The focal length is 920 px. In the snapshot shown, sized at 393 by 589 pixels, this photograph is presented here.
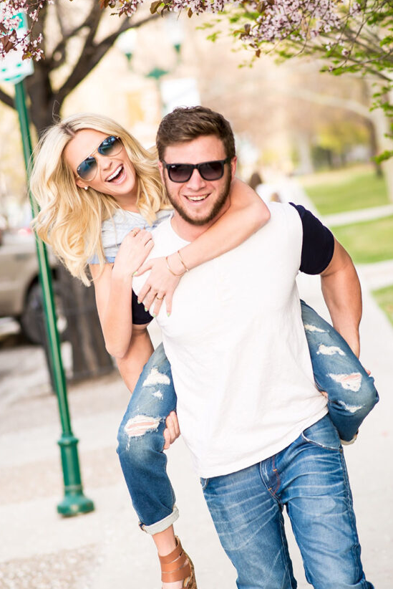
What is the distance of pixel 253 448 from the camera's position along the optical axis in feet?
8.95

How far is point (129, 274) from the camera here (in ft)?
9.47

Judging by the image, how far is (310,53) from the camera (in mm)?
4522

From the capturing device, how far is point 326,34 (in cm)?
423

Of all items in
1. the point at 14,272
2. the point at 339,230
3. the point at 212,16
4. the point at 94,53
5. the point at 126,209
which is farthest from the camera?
the point at 339,230

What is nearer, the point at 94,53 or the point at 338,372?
the point at 338,372

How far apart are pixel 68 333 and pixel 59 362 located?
444 cm

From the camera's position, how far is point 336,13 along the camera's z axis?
13.2 ft

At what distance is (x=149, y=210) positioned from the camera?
3.24 m

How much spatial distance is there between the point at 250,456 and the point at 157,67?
14320mm

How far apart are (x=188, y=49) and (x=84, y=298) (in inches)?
1081

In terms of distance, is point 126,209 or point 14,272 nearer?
point 126,209

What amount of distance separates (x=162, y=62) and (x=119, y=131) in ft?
87.1

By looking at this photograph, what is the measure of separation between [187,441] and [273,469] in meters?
0.31

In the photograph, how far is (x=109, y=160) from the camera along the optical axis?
125 inches

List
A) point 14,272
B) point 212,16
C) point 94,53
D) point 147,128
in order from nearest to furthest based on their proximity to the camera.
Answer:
point 212,16 → point 94,53 → point 14,272 → point 147,128

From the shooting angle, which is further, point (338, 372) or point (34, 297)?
point (34, 297)

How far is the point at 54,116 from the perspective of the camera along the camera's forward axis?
379 centimetres

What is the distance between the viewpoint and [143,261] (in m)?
2.90

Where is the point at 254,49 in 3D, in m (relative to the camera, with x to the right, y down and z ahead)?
(0.25, -1.06, 3.98)

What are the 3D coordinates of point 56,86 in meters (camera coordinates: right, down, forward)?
(-3.16, -4.71, 20.82)

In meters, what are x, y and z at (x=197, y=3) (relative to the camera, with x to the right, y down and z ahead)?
(0.00, -1.01, 3.19)

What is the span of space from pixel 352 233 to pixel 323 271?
16.9 meters
